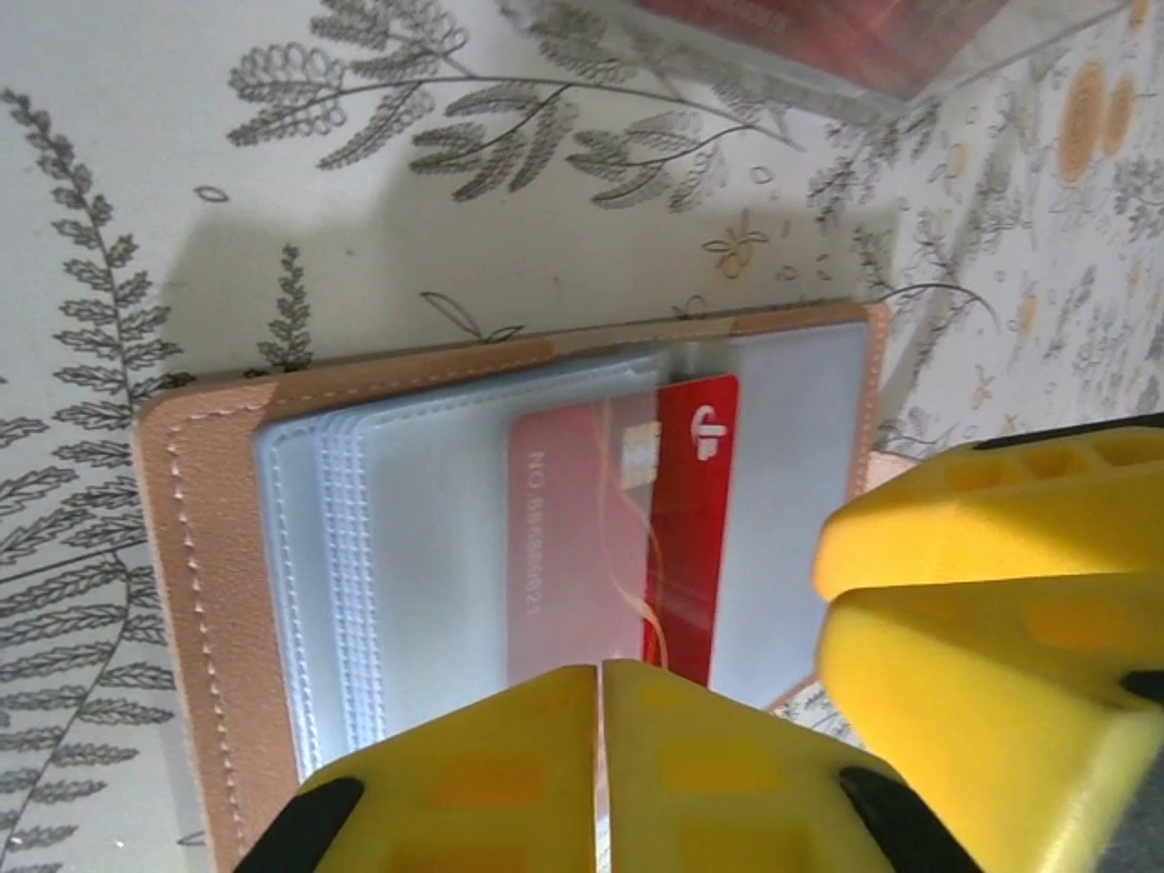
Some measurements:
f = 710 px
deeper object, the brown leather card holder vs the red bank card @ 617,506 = red bank card
